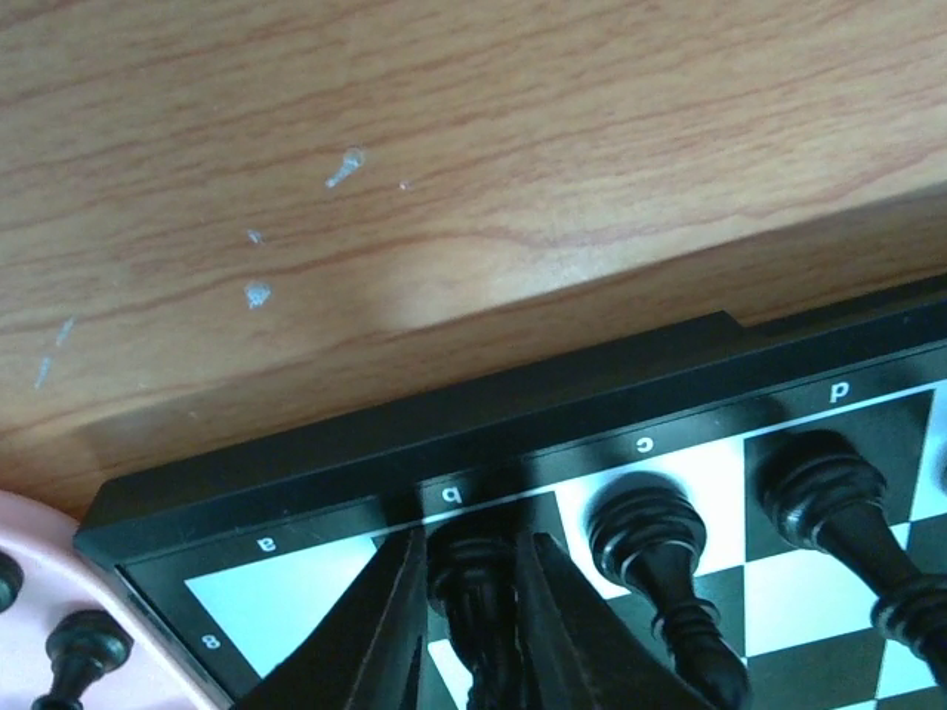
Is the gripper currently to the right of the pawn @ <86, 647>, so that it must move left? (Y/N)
Y
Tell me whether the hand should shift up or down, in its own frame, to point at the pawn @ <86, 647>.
down
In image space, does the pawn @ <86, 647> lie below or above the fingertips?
below
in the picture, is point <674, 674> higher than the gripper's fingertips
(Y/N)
N
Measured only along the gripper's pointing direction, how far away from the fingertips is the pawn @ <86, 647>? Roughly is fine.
6 mm
